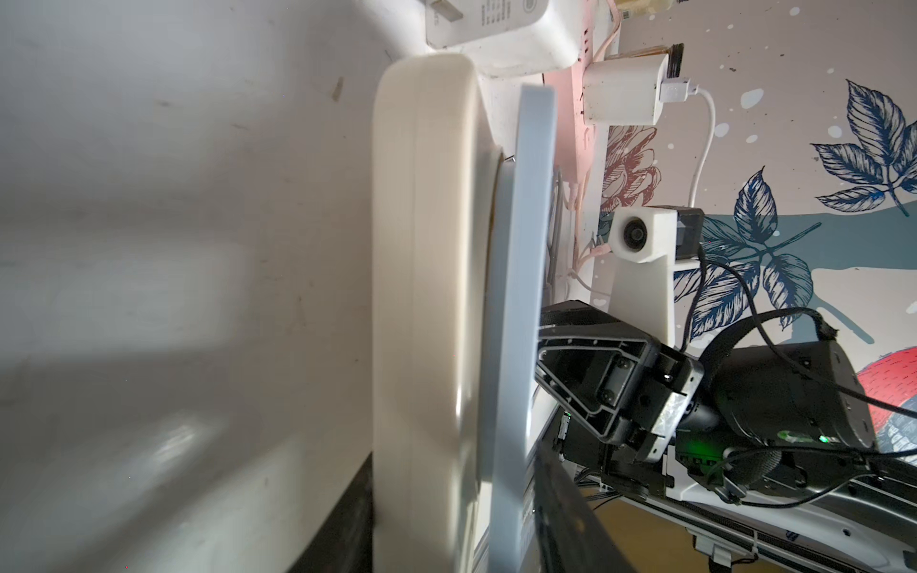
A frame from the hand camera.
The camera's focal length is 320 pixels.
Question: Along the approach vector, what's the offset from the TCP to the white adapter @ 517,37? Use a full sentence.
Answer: The remaining forward travel before the fingers are even with the white adapter @ 517,37 is 94 mm.

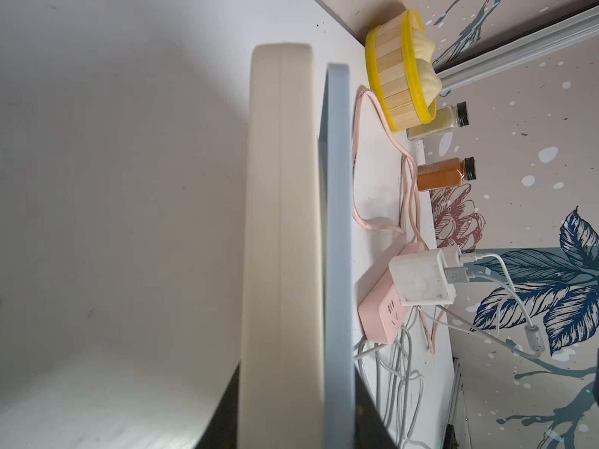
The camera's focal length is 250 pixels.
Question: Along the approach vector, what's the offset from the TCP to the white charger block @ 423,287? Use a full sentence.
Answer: The remaining forward travel before the fingers are even with the white charger block @ 423,287 is 163 mm.

